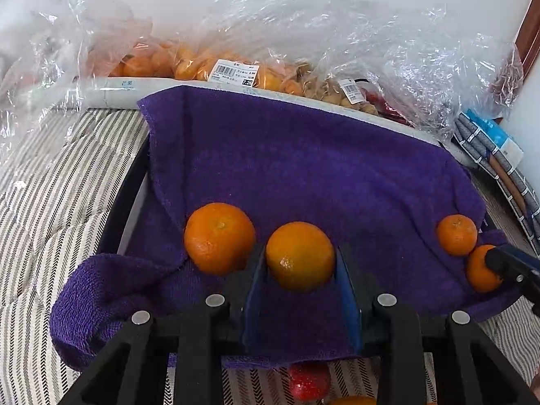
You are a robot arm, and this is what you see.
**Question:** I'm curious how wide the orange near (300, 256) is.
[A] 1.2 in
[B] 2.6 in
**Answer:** [A] 1.2 in

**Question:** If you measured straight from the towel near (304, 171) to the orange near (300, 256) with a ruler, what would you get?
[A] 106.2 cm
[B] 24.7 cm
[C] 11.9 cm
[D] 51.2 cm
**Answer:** [C] 11.9 cm

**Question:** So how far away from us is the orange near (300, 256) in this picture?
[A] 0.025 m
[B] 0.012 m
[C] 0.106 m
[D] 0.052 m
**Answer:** [C] 0.106 m

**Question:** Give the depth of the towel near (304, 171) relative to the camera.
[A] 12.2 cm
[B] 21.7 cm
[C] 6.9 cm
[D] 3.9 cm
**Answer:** [B] 21.7 cm

